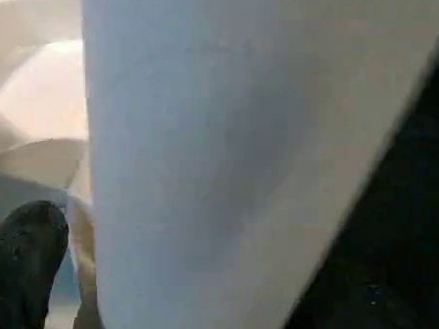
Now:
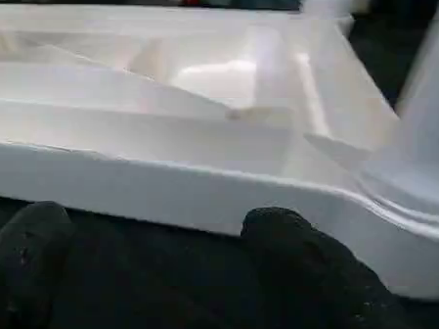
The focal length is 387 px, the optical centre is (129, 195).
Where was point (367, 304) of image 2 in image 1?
on the gripper
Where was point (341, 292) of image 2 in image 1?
on the gripper
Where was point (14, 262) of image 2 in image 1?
on the gripper
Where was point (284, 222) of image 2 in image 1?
on the gripper
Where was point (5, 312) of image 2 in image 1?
on the gripper
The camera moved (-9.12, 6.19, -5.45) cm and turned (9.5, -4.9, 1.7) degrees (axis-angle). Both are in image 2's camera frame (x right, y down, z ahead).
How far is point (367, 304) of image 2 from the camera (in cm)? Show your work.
Same point in image 1: it moves with the camera, so can't triangulate
Estimated depth: about 6.3 cm
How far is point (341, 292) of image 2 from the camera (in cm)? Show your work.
Same point in image 1: it moves with the camera, so can't triangulate
Estimated depth: about 6.6 cm
